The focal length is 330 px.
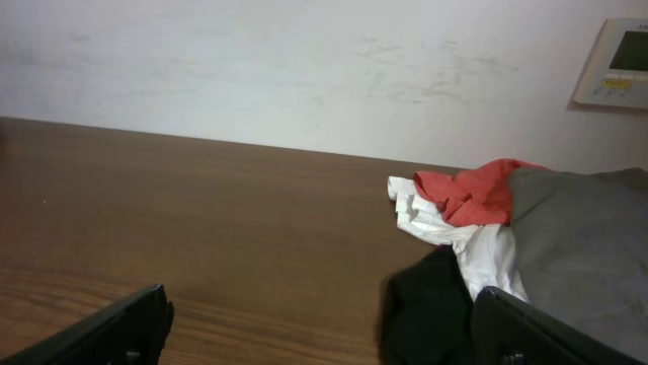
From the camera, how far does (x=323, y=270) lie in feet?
1.165

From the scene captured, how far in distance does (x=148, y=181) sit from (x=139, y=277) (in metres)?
0.208

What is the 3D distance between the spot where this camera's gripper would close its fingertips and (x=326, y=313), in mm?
228

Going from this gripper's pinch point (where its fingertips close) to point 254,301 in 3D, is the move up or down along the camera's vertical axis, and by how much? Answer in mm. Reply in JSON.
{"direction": "down", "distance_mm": 79}

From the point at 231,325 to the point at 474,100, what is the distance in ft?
1.668

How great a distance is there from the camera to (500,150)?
1.940ft

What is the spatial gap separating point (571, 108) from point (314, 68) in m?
0.436

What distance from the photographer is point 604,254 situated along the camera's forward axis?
326 millimetres

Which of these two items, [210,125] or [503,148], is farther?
[210,125]

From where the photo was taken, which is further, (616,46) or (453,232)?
(616,46)

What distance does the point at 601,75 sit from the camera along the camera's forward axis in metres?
0.506

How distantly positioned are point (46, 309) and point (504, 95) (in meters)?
0.661

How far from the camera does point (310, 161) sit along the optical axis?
0.594m

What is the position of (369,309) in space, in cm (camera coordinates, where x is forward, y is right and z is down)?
(31.2, 4.6, 12.2)

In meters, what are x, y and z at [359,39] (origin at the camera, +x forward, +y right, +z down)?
(0.537, 0.064, -0.233)

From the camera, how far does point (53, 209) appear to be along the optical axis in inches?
16.49

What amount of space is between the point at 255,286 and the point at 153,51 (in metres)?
0.493

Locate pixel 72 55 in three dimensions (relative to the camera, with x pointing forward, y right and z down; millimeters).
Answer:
(616, -471, -239)

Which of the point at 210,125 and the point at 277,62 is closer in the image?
the point at 277,62

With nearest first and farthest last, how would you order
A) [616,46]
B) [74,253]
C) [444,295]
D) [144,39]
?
[444,295] < [74,253] < [616,46] < [144,39]

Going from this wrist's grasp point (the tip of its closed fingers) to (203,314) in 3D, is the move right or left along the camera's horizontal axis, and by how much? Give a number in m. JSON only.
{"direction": "left", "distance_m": 0.106}

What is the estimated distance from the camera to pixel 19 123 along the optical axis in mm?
670

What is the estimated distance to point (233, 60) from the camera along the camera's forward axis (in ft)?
1.904

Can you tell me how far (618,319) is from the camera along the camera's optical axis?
0.881 feet

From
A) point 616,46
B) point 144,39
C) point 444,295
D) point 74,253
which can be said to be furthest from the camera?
point 144,39

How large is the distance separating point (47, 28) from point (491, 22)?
774 mm

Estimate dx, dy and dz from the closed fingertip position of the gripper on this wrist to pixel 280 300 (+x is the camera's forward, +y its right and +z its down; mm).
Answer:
(220, -38, 79)
